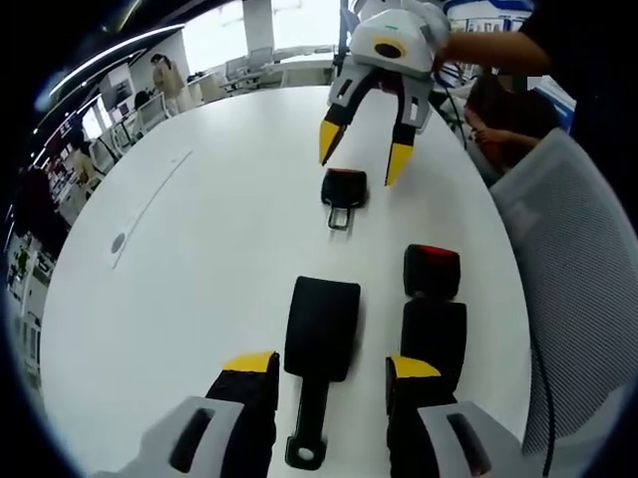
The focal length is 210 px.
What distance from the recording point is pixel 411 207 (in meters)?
0.232

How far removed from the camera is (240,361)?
8.7 centimetres

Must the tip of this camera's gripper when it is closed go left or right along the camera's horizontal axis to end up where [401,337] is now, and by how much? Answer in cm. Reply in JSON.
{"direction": "right", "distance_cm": 5.2}

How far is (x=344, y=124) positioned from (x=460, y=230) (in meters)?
0.177

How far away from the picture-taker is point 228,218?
0.231 m

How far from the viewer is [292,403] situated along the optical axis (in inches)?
5.32

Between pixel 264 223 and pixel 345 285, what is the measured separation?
12.2 cm

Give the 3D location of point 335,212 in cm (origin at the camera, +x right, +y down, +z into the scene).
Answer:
(0.8, -4.6, 22.6)

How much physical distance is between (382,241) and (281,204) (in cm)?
12.2

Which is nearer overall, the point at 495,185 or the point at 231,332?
the point at 231,332

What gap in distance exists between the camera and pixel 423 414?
45 millimetres

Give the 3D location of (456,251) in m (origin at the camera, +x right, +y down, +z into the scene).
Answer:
(0.140, -0.004, 0.201)

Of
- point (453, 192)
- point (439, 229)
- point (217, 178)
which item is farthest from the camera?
point (217, 178)

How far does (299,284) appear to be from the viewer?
156mm

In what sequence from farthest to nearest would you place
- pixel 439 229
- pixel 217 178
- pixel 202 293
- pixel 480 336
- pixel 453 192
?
pixel 217 178
pixel 453 192
pixel 439 229
pixel 202 293
pixel 480 336

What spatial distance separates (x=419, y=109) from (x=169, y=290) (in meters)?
0.327

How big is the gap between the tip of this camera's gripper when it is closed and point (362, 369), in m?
0.052

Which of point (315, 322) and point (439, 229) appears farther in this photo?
point (439, 229)

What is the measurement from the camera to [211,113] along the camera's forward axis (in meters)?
0.470

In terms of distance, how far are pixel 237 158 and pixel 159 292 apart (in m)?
0.236

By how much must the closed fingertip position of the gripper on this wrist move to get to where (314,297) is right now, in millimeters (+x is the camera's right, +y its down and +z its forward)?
(-13, -28, 35)

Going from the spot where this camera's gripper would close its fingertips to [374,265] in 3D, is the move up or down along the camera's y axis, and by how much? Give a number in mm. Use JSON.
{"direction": "up", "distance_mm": 49}

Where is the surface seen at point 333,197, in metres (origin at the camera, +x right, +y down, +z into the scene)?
(0.006, -0.062, 0.223)

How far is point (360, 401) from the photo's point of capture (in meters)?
0.135

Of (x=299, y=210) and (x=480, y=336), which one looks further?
(x=299, y=210)

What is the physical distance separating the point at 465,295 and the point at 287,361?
0.567ft

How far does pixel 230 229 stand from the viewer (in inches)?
8.78
